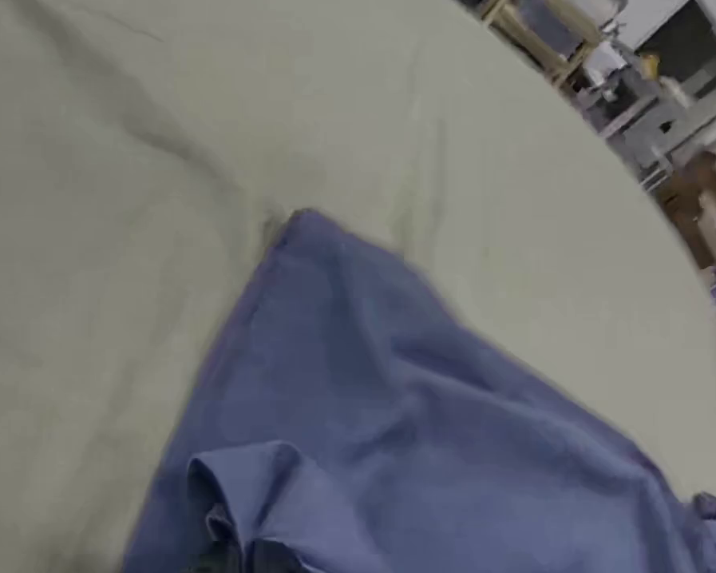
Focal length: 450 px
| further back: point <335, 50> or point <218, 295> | point <335, 50> |
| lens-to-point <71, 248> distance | 14cm |
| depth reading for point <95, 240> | 14cm |
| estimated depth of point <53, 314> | 12cm |
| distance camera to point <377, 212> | 25cm |
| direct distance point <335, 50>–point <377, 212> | 18cm |
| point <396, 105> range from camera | 34cm |
